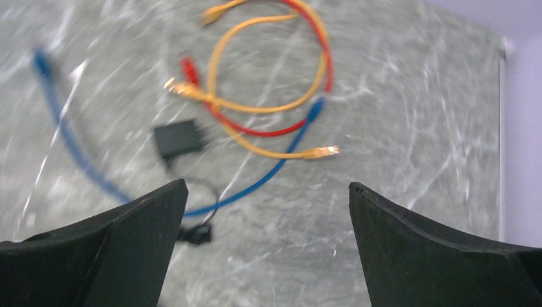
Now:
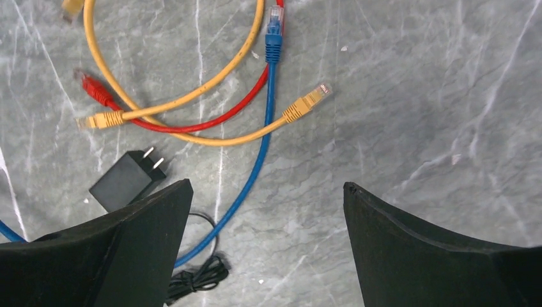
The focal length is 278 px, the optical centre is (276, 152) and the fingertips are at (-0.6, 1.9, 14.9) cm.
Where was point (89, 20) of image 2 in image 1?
[228, 36]
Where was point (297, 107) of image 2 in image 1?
[314, 151]
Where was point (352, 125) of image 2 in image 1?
[335, 180]
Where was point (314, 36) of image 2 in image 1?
[335, 119]
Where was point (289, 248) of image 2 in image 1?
[261, 242]
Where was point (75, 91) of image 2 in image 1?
[170, 61]
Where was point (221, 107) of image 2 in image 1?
[263, 127]
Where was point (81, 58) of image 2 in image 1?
[189, 46]
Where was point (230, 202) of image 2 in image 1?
[237, 191]
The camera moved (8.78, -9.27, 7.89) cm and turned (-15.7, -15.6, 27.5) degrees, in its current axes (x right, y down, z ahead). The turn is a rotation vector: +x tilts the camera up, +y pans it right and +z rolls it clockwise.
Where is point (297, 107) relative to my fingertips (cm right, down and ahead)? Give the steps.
In image 1: (314, 151)
Lens distortion: small
Corrected for the turn = (314, 151) rotated by (15.7, 15.6, -27.5) degrees = (372, 32)
Disparity in x = 372 − 297 = 75 px
Pixels from centre = 372 − 276 = 96 px
Depth = (focal length × move right − pixels from centre × move ahead) / disparity = (278 × 8.78 − 96 × 7.89) / 75 = (2440.84 − 757.44) / 75 = 1683.4 / 75 = 22.4 cm
Right of the camera = (x − centre x) × depth / focal length = (297 − 276) × 22.4 / 278 = 1.7 cm
Down from the camera = (y − centre y) × depth / focal length = (107 − 152) × 22.4 / 278 = -3.6 cm
From the fingertips = (right, down, depth) − fingertips = (1.7, -3.6, 22.4) − (-0.6, 1.9, 14.9) = (2.3, -5.5, 7.5) cm
Between the fingers? no
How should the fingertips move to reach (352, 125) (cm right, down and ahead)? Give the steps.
In image 1: (335, 180)
Lens distortion: small
Corrected for the turn = (335, 180) rotated by (15.7, 15.6, -27.5) degrees = (409, 50)
Disparity in y = 50 − 125 = -75 px
Pixels from centre = 50 − 152 = -102 px
Depth = (focal length × move down − pixels from centre × move ahead) / disparity = (278 × (-9.27) − (-102) × 7.89) / (-75) = (-2577.06 − (-804.78)) / (-75) = -1772.28 / (-75) = 23.6 cm
Right of the camera = (x − centre x) × depth / focal length = (352 − 276) × 23.6 / 278 = 6.5 cm
Down from the camera = (y − centre y) × depth / focal length = (125 − 152) × 23.6 / 278 = -2.3 cm
From the fingertips = (right, down, depth) − fingertips = (6.5, -2.3, 23.6) − (-0.6, 1.9, 14.9) = (7.1, -4.2, 8.7) cm
Between the fingers? no
